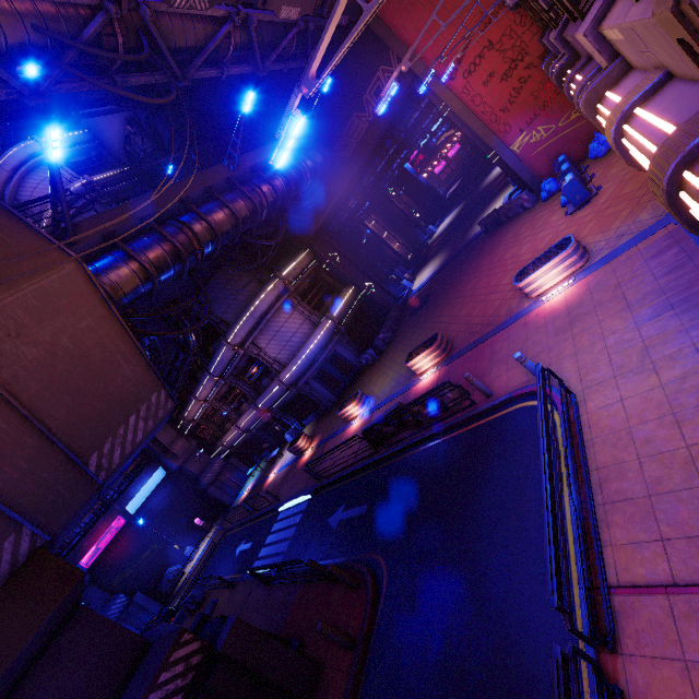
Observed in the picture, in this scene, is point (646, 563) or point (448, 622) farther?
point (448, 622)

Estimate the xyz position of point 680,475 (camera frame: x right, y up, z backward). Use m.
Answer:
(5.11, -1.95, -5.39)

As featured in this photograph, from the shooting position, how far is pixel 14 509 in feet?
24.4

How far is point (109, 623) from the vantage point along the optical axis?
818cm

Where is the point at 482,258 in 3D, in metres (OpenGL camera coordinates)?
(7.69, 5.28, -20.25)

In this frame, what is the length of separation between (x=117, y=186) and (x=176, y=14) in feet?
82.9

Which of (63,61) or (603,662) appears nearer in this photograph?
(603,662)

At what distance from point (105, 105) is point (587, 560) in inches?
1105

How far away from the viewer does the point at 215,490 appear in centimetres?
3416

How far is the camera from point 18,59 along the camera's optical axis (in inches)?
298

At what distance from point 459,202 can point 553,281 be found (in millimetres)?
32694

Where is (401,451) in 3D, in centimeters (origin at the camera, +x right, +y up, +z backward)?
(201, -395, -1353)

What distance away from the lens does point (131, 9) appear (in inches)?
367

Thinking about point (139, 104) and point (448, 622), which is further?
point (139, 104)

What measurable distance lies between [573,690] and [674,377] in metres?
5.39

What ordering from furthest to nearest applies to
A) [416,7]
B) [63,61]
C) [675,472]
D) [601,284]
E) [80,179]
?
[80,179] → [416,7] → [601,284] → [63,61] → [675,472]

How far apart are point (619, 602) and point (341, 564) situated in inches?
335

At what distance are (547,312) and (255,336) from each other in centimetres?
1881

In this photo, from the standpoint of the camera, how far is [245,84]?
67.8ft

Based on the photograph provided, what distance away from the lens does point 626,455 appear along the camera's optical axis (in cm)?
626

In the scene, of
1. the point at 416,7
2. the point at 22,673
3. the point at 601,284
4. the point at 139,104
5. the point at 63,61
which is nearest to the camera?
the point at 22,673

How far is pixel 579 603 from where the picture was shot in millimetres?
5570

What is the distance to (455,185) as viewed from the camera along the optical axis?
5422 centimetres
